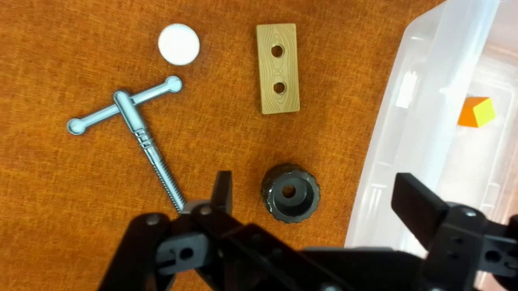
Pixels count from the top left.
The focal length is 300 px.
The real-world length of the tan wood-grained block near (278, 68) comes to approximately 8.4 centimeters.
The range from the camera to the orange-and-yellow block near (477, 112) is 31.1 centimeters.
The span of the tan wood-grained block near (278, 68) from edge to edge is 3.9 centimeters.
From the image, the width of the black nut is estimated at 5.8 centimeters.
